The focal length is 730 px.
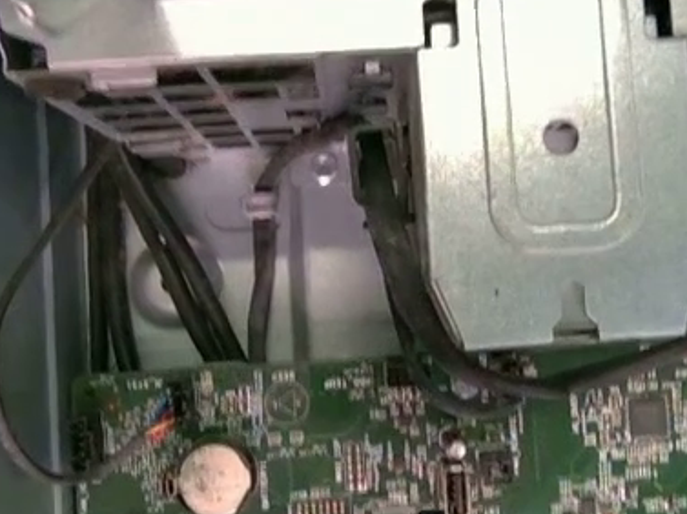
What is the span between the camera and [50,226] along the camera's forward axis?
18.1 centimetres

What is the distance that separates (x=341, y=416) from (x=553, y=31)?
0.122m

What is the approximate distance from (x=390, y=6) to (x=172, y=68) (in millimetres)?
41

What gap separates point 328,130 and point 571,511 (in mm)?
126

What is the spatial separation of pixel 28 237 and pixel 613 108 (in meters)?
0.146

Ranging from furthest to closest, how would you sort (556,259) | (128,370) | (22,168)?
1. (128,370)
2. (22,168)
3. (556,259)

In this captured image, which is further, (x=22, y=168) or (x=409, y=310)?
(x=22, y=168)

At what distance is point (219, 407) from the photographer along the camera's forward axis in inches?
8.09

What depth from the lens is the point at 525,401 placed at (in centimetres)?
20.4

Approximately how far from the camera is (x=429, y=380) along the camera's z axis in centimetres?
20.0

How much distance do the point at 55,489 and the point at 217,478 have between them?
43 millimetres

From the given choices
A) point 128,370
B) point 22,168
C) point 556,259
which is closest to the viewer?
point 556,259

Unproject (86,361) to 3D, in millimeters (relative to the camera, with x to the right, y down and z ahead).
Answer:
(-76, 31, 216)

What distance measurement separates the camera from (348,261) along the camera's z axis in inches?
8.68

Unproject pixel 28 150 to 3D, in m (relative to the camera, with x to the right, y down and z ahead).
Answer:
(-0.083, -0.028, 0.193)

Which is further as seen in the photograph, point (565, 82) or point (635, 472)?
point (635, 472)

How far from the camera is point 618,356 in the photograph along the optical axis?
7.75 inches

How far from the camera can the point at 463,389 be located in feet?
0.662

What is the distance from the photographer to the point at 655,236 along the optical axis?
12.3cm

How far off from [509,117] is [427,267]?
1.17 inches

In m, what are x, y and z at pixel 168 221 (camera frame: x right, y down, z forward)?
(-0.051, -0.010, 0.213)

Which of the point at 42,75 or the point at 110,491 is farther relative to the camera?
the point at 110,491

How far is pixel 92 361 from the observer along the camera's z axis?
215mm
